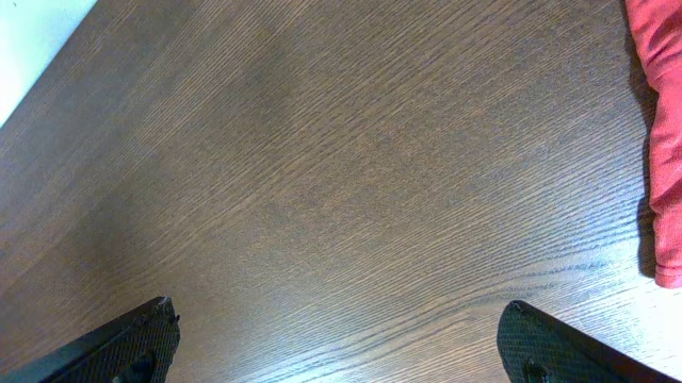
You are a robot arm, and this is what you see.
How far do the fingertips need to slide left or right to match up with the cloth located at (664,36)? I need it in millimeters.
right: 186 millimeters
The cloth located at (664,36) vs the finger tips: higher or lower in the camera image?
higher
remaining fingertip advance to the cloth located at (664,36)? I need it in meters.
0.146 meters
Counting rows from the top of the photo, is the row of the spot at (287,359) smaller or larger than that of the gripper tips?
larger
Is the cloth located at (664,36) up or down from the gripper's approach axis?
up
